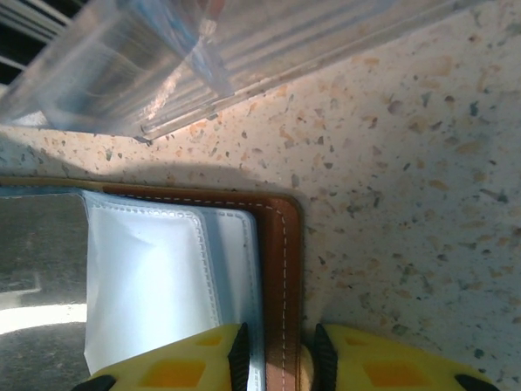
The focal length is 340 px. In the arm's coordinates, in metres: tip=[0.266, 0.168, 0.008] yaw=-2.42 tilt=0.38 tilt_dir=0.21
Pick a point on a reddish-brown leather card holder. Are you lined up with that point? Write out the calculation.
Reddish-brown leather card holder: pixel (283, 253)
Spot straight below the gripper: (282, 339)
Error right in the image ≈ 0.001 m
Error up in the image ≈ 0.026 m
Image right, in the arm's axes = (cos(yaw), sin(yaw)) = (cos(-2.42), sin(-2.42)) = (-0.751, -0.661)
Image up, in the arm's axes = (-sin(yaw), cos(yaw)) = (0.661, -0.751)
Move = error right * image right + error up * image up = 0.001 * (-0.751, -0.661) + 0.026 * (0.661, -0.751) = (0.016, -0.020) m
Target = tip + move = (0.266, 0.168) + (0.016, -0.020) = (0.282, 0.148) m
Length of the move = sqrt(0.016^2 + (-0.020)^2) = 0.026 m
Lined up (within 0.02 m)? 0.026 >= 0.02, so no
